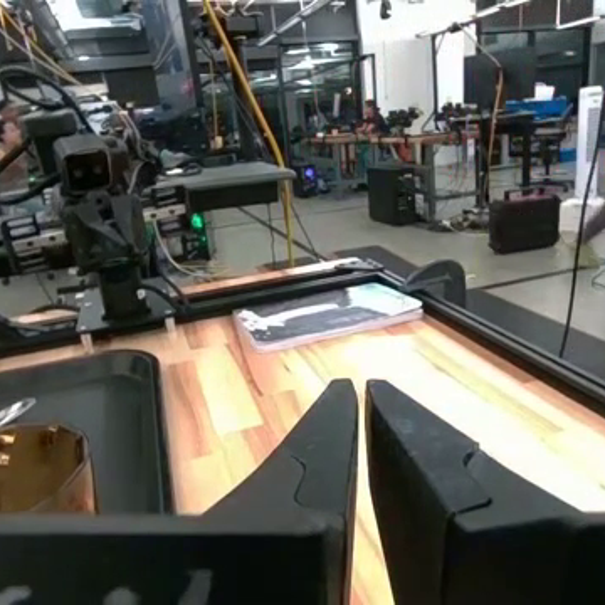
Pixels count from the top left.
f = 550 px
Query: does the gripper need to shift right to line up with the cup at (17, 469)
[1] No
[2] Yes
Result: 1
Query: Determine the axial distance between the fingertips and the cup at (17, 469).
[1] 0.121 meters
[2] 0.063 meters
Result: 1
